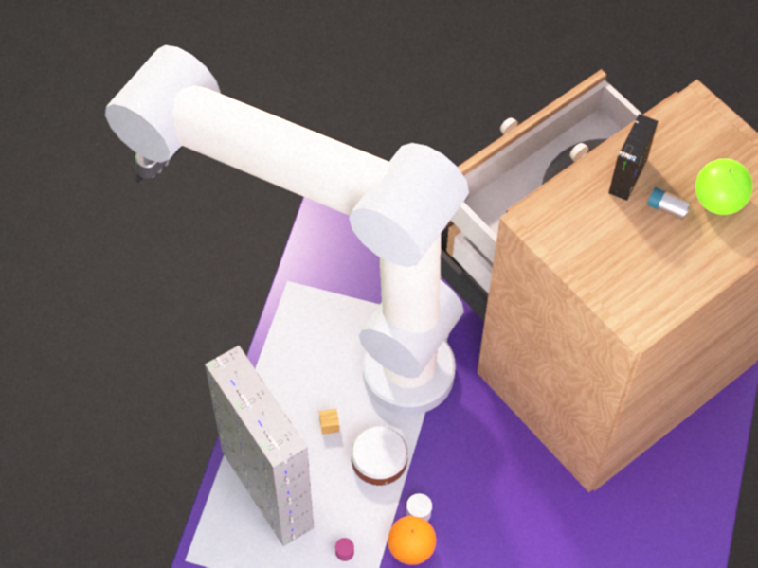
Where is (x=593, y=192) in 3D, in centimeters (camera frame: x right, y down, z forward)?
(28.1, -12.0, 200.2)

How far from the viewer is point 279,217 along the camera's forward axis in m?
3.31

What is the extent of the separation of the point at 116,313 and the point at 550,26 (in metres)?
1.22

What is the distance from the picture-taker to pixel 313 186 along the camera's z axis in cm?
197.1

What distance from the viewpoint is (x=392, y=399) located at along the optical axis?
7.570 feet

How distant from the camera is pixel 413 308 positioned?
2.11 meters

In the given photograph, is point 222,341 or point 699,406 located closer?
point 699,406

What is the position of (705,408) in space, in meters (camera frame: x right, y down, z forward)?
(0.501, 0.191, 2.344)

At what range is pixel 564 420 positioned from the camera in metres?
2.19

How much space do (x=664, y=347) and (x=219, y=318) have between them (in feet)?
4.66

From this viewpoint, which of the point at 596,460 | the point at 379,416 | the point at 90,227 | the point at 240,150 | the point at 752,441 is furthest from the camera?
the point at 90,227

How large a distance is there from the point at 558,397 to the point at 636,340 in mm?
290

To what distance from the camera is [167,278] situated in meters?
3.23

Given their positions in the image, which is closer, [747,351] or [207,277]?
[747,351]

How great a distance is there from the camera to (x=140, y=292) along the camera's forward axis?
10.525 ft

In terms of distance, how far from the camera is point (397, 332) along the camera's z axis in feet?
7.08

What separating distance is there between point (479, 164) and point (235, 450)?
1.754 ft
